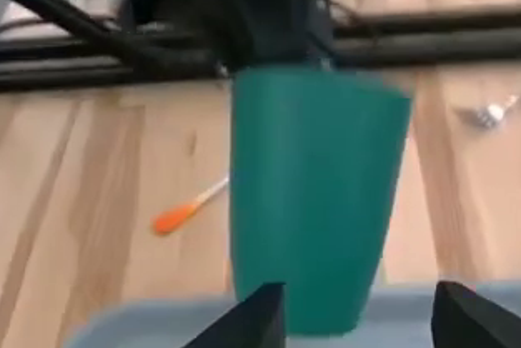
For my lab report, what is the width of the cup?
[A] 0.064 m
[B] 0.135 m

[A]

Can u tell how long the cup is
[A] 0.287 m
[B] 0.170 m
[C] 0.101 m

[C]

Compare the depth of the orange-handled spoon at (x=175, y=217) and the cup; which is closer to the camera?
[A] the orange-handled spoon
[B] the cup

[B]

